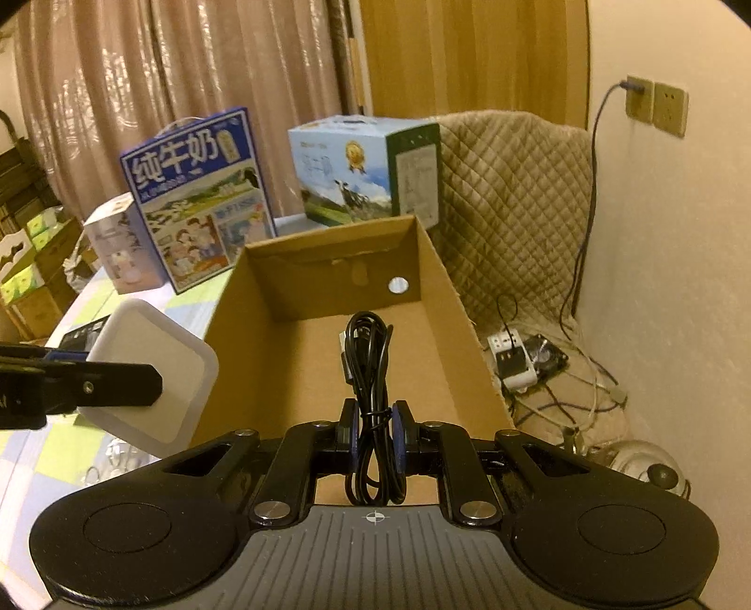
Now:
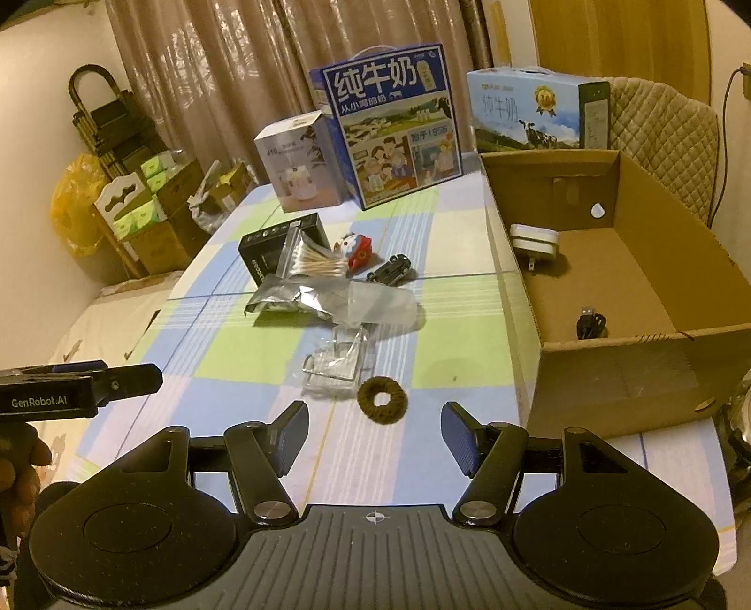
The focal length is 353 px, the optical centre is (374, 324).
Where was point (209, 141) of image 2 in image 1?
[92, 195]
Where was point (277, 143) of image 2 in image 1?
[101, 229]
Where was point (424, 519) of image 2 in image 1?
on the gripper
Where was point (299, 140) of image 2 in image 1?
[117, 226]
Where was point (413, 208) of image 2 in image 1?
[218, 292]
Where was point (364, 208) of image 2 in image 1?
[177, 292]
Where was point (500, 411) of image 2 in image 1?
hidden
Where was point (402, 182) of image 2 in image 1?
[212, 262]
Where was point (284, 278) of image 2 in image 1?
hidden
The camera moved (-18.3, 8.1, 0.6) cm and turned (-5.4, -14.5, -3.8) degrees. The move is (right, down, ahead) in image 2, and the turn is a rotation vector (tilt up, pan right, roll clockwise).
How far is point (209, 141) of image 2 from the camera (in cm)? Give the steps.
Same point in image 1: (92, 195)
Lens distortion: too large to triangulate
Depth ≈ 160.8 cm
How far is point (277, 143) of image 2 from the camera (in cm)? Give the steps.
Same point in image 1: (101, 229)
Lens distortion: too large to triangulate
Depth ≈ 59.1 cm
